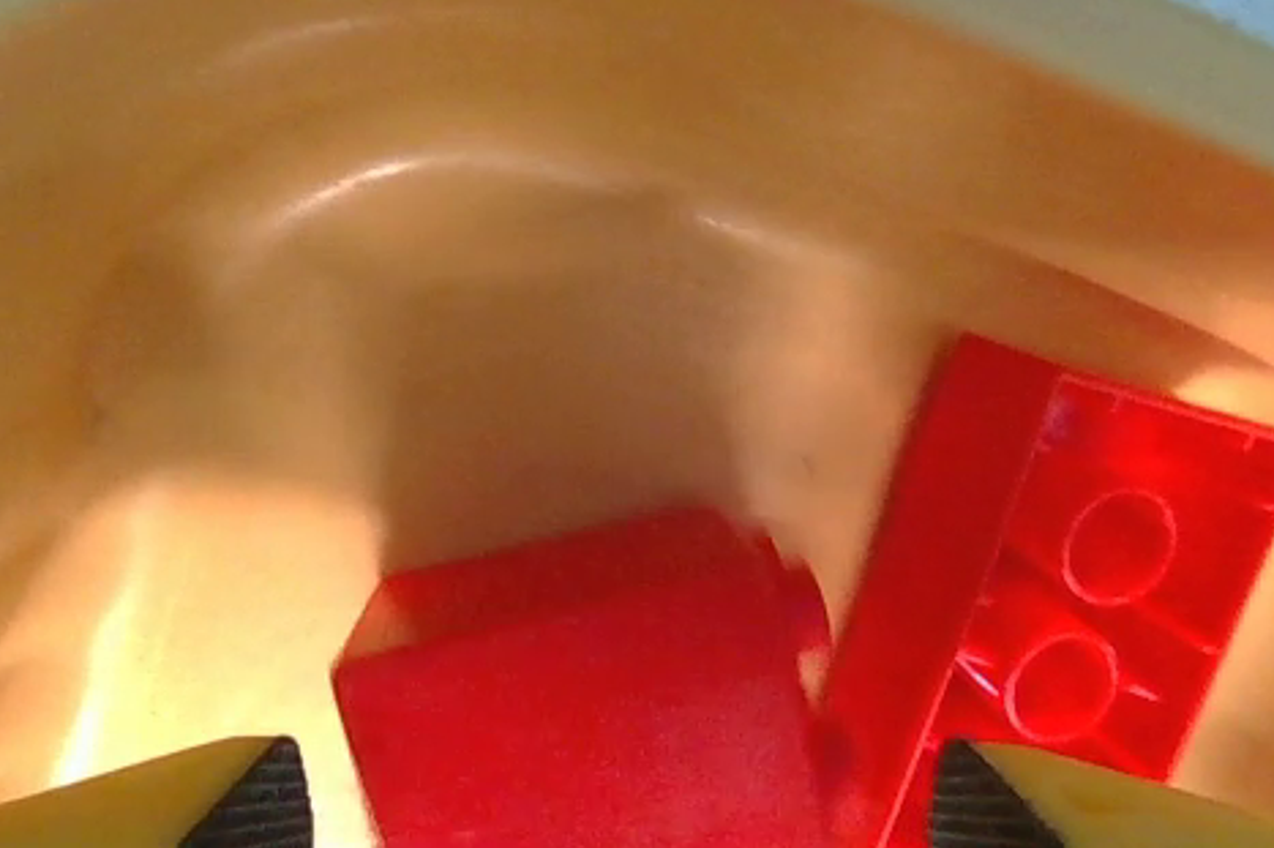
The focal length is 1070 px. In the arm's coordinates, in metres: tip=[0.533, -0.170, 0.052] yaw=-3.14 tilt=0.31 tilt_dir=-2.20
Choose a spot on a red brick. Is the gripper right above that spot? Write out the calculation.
Red brick: at (582, 748)
Spot straight below the gripper: (614, 776)
Gap right in the picture ≈ -0.002 m
Gap up in the picture ≈ 0.003 m
Picture right, in the arm's axes = (cos(yaw), sin(yaw)) = (cos(-3.14), sin(-3.14)) = (-1.000, -0.002)
Picture up, in the arm's axes = (-sin(yaw), cos(yaw)) = (0.002, -1.000)
Move = gap right × picture right + gap up × picture up = -0.002 × (-1.000, -0.002) + 0.003 × (0.002, -1.000) = (0.002, -0.003) m
Goal = tip + move = (0.533, -0.170) + (0.002, -0.003) = (0.535, -0.173) m
Distance to move = √(0.002² + (-0.003)²) = 0.004 m
Lined up (within 0.02 m)? 0.004 < 0.02, so yes
